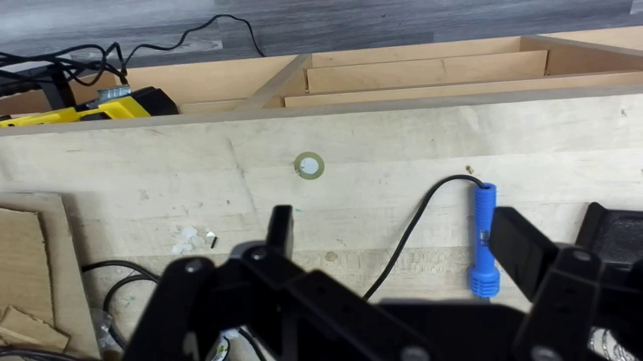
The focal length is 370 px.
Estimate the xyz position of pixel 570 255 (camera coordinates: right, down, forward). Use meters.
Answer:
(0.078, 0.024, 0.116)

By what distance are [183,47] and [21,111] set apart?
25.59 inches

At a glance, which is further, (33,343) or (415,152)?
(33,343)

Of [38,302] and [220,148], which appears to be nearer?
[220,148]

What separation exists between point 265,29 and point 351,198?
96.5 cm

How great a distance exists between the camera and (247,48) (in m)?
1.17

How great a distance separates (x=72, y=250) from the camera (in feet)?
1.17

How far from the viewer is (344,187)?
33.2 cm

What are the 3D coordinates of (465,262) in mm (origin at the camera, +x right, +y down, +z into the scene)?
(138, 79, 358)

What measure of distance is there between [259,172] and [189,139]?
0.220 feet

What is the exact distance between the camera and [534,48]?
0.92 m

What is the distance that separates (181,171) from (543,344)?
0.32 m

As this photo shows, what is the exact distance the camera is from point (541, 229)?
0.34 m

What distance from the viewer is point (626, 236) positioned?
1.045 feet

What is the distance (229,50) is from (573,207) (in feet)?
3.58

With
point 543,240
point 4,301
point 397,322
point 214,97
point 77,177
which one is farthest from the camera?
point 214,97

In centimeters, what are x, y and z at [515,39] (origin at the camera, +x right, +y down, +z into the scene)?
(51.8, -38.4, 99.5)

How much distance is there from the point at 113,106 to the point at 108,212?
0.20m

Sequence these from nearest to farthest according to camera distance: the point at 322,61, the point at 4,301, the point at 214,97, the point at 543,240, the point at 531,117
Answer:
the point at 543,240
the point at 531,117
the point at 4,301
the point at 322,61
the point at 214,97

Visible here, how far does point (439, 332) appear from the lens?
8.6 cm

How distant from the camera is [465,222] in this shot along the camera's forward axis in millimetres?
339

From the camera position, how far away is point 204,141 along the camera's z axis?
12.71 inches

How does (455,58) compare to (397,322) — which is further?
(455,58)
